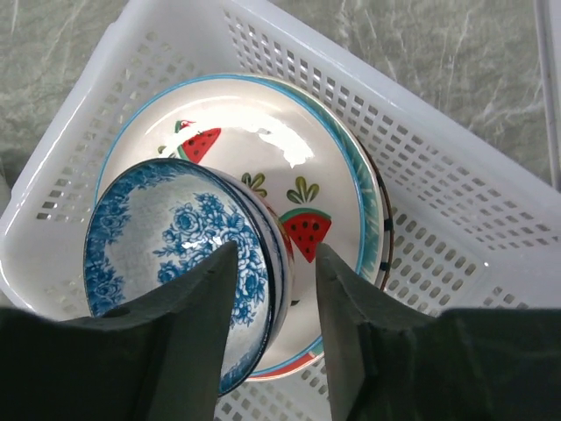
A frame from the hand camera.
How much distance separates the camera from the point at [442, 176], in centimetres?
about 21.6 centimetres

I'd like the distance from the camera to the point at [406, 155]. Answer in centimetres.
about 22.2 centimetres

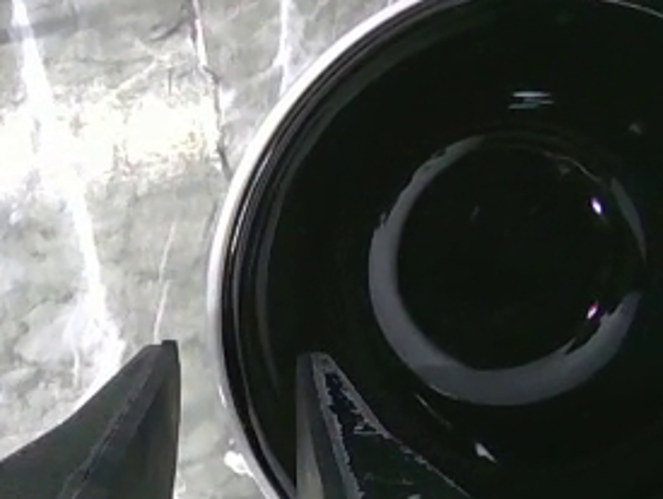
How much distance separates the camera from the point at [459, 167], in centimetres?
about 18.8 centimetres

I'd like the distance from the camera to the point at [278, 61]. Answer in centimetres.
about 22.2 centimetres

